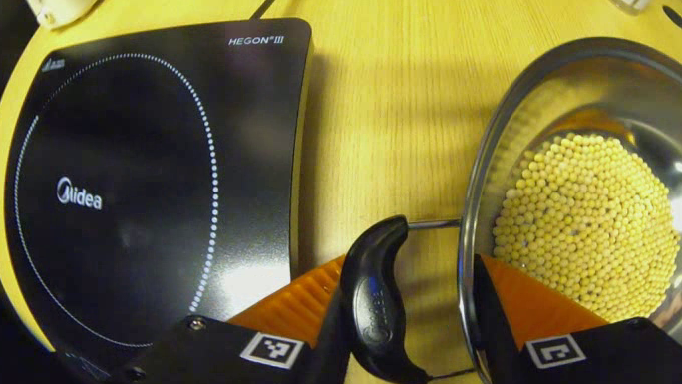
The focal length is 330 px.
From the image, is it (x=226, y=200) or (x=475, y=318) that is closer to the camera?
(x=475, y=318)

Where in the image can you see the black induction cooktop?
[138,165]

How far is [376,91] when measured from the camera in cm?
18.9

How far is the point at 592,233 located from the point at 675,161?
96 mm

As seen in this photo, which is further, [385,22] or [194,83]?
[385,22]

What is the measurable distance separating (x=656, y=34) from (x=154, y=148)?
498 mm

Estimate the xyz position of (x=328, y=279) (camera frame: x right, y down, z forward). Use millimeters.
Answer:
(-7, 41, 128)

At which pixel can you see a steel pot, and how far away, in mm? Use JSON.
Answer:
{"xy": [676, 96], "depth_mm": 102}

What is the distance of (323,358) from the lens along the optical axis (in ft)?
0.27

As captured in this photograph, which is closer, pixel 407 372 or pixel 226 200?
pixel 407 372

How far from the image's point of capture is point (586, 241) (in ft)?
0.49

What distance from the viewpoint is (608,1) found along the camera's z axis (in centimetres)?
19.9

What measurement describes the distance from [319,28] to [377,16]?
0.05 meters

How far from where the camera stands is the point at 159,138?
0.15m

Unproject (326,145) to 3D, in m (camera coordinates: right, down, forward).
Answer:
(-0.009, -0.030, 0.184)

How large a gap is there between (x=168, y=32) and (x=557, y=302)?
0.27 metres

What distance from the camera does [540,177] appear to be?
16.2 cm

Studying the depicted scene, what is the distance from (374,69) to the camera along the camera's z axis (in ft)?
0.63

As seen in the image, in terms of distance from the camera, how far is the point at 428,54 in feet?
0.63
